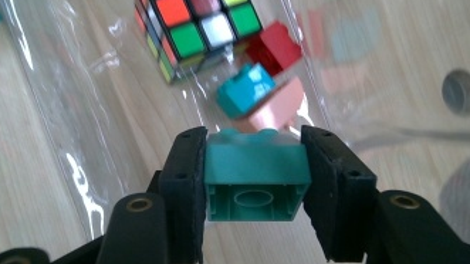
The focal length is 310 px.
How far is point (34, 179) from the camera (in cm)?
19.3
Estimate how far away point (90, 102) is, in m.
0.205
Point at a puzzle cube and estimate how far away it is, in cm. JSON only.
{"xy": [196, 16], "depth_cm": 16.9}
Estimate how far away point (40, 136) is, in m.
0.196
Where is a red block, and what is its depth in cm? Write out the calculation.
Pixel: (273, 51)
Opposite edges: (258, 62), (290, 38)
Size in pixels = √((290 − 258)² + (62 − 38)²) = 40 px
Physical size ≈ 2.7 cm
Depth = focal length × physical size / size in pixels = 310 × 2.7 / 40 = 20.9 cm
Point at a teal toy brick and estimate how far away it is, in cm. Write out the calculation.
Pixel: (244, 90)
Opposite edges: (223, 109), (264, 71)
Size in pixels = √((264 − 223)² + (109 − 71)²) = 56 px
Physical size ≈ 3.8 cm
Depth = focal length × physical size / size in pixels = 310 × 3.8 / 56 = 21.0 cm
